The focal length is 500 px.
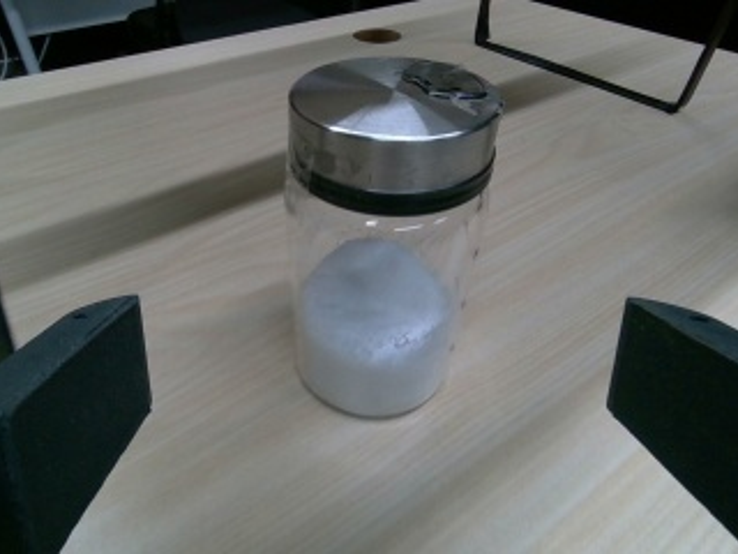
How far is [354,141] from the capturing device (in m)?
0.113

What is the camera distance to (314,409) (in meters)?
0.178

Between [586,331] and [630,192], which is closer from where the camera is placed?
[586,331]

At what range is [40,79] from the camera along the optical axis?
0.371 metres

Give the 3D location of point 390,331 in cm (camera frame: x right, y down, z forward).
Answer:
(0.6, 1.6, 15.1)

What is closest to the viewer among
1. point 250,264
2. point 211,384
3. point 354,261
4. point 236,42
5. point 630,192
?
point 354,261

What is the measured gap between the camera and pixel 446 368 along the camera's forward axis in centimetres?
18.3

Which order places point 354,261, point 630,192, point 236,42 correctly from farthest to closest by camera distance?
point 236,42
point 630,192
point 354,261

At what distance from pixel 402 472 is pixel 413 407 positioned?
2.3 centimetres

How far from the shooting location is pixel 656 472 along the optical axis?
6.71 inches

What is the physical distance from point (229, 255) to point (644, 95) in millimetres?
334

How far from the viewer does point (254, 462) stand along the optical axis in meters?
0.162

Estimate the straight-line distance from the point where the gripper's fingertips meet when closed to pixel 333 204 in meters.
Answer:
0.030

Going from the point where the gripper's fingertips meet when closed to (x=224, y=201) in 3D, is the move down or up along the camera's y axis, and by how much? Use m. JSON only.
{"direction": "up", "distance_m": 0.048}

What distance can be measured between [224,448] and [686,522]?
0.146m

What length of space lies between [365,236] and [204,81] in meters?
0.313

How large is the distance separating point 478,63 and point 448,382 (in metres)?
0.330

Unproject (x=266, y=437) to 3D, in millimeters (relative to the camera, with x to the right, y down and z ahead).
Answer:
(-35, 55, 169)

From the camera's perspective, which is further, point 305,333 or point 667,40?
point 667,40

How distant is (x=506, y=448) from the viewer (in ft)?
0.568

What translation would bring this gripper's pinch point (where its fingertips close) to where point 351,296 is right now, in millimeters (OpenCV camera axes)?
(-6, -2, 30)

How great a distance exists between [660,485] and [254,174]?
23.7cm

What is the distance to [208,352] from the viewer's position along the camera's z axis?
7.60 inches

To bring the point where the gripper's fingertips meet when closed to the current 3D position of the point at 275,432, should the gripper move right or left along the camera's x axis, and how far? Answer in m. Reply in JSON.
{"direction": "left", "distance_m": 0.033}

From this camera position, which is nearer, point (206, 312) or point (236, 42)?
point (206, 312)

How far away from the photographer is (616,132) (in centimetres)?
34.8

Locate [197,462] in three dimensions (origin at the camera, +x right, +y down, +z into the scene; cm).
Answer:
(-5.7, 6.1, 16.0)
